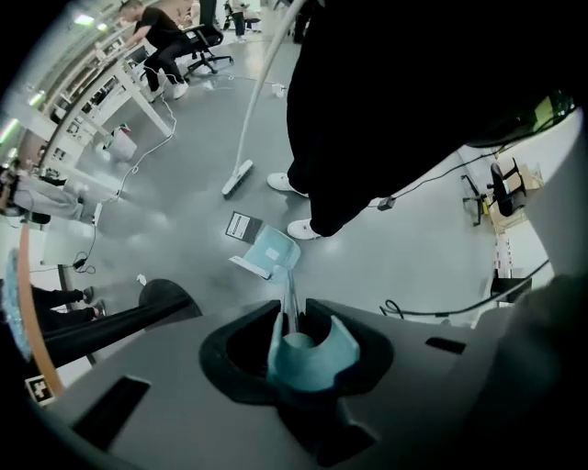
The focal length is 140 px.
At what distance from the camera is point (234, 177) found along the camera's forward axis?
69.6 cm

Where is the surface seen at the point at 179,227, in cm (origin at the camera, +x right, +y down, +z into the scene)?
(-72.4, -4.3, 73.3)

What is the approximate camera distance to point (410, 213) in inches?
36.06

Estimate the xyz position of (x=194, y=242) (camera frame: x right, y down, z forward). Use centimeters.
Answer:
(-60.3, 5.4, 73.4)

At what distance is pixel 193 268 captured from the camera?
717 mm

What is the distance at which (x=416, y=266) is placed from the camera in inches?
34.15

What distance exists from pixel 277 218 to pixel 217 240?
37.6cm

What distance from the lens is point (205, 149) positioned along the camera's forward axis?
807 mm

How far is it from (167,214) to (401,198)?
1.72m

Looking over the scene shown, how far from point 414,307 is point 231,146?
1.85 m

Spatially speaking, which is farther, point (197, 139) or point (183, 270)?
point (197, 139)

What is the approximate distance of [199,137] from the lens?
0.81m

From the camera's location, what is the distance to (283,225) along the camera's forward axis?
0.80 m

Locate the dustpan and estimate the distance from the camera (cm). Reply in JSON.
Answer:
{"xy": [272, 252], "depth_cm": 77.5}

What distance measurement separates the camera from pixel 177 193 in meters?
0.75

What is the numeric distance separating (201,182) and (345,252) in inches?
40.54
